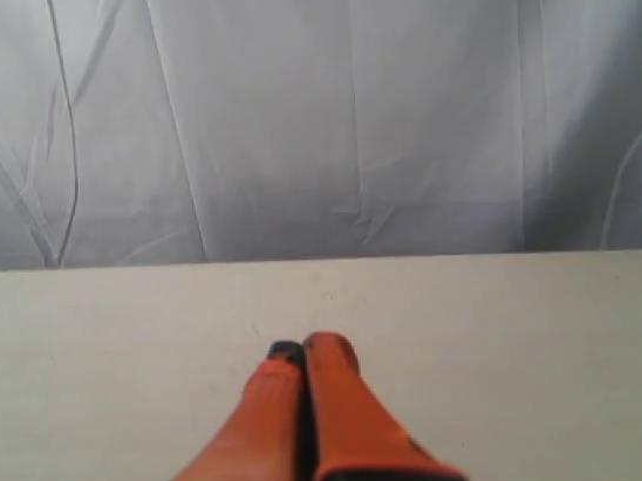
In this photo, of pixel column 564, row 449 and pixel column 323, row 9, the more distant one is pixel column 323, row 9.
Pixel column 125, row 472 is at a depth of 48 cm.
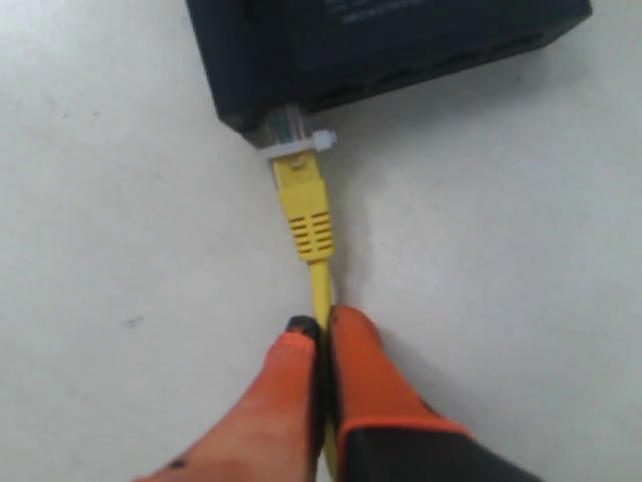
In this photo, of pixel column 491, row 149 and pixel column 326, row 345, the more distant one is pixel column 491, row 149.
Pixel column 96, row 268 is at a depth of 13 cm.
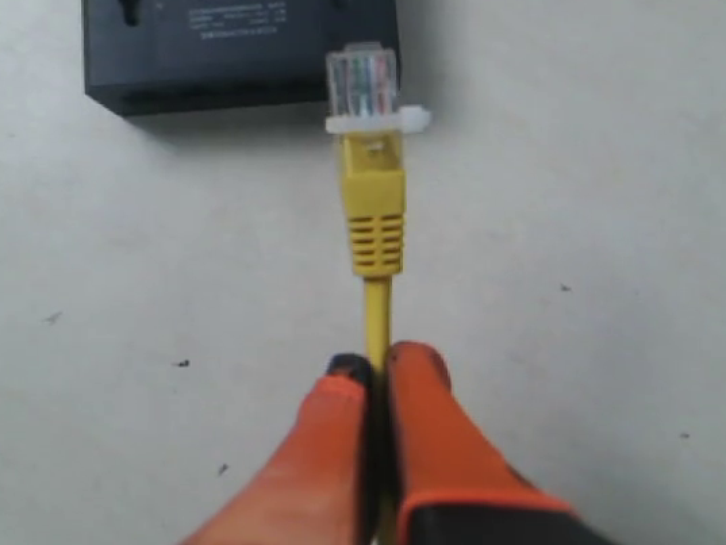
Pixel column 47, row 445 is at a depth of 19 cm.
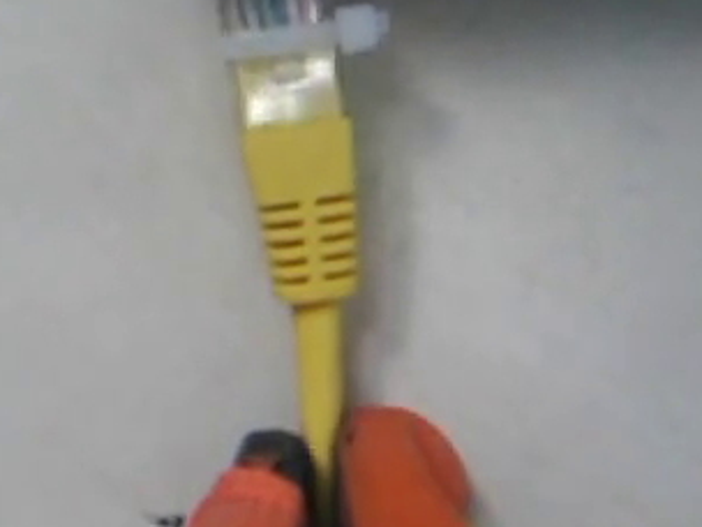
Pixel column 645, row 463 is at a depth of 13 cm.
